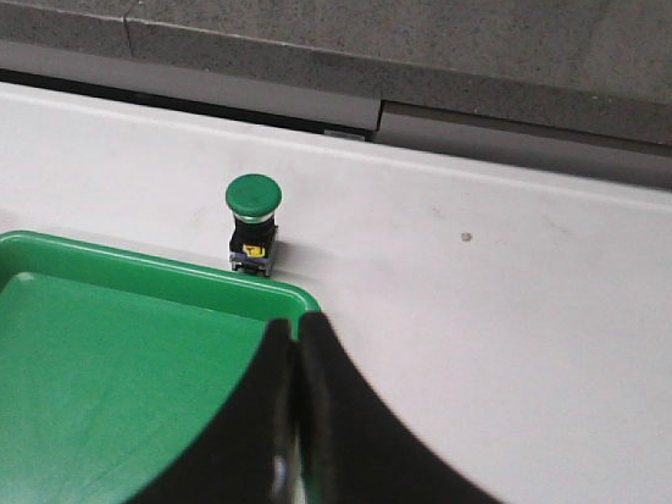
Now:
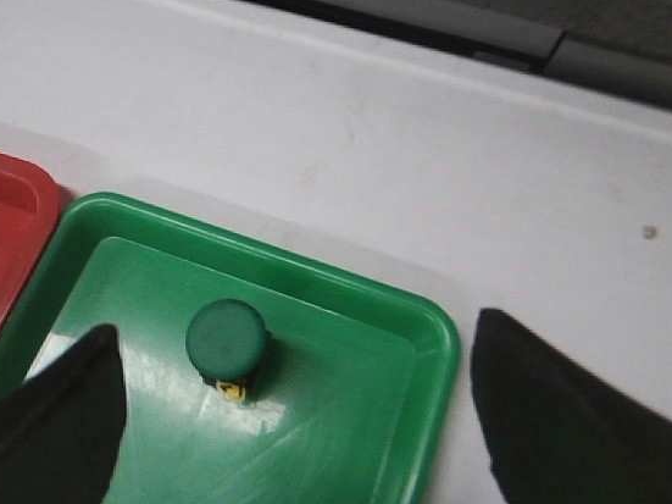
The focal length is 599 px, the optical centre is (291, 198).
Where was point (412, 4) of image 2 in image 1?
[271, 95]
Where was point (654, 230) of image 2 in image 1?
[469, 235]
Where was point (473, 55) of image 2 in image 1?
[323, 133]
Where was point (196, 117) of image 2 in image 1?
[103, 184]
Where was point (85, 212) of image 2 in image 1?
[2, 246]
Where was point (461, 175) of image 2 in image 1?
[318, 209]
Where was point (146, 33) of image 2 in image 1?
[62, 130]
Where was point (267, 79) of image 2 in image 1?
[162, 155]
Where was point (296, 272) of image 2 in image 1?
[185, 275]
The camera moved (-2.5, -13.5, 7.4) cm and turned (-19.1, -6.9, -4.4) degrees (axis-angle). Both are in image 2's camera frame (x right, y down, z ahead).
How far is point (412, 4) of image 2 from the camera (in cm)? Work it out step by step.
Same point in image 1: (271, 95)
Lens distortion: small
With the camera's turn undone = (271, 95) rotated by (19.1, 6.9, 4.4) degrees = (363, -132)
Parallax in y = -132 − 4 = -136 px
Pixels from centre = -132 − 198 = -330 px
Depth = (focal length × move down − pixels from centre × move ahead) ÷ parallax = (599 × (-13.5) − (-330) × 7.4) ÷ (-136) = (-8086.5 − (-2442)) ÷ (-136) = -5644.5 ÷ (-136) = 41.5 cm
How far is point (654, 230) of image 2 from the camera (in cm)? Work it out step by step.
Same point in image 1: (469, 235)
Lens distortion: small
With the camera's turn undone = (469, 235) rotated by (19.1, 6.9, 4.4) degrees = (563, 46)
Parallax in y = 46 − 230 = -184 px
Pixels from centre = 46 − 198 = -152 px
Depth = (focal length × move down − pixels from centre × move ahead) ÷ parallax = (599 × (-13.5) − (-152) × 7.4) ÷ (-184) = (-8086.5 − (-1124.8)) ÷ (-184) = -6961.7 ÷ (-184) = 37.8 cm
